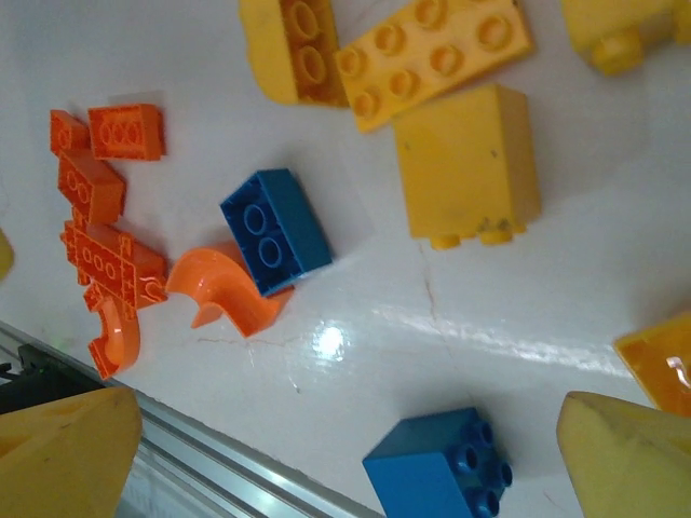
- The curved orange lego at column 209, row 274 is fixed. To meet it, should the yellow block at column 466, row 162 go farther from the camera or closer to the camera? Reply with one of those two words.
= farther
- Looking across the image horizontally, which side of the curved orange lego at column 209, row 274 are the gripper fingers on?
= right
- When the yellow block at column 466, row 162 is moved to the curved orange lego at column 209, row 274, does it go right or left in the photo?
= left
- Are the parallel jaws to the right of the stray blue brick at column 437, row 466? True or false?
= false
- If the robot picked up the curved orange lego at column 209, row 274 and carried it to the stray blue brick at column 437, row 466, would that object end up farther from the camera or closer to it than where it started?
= closer
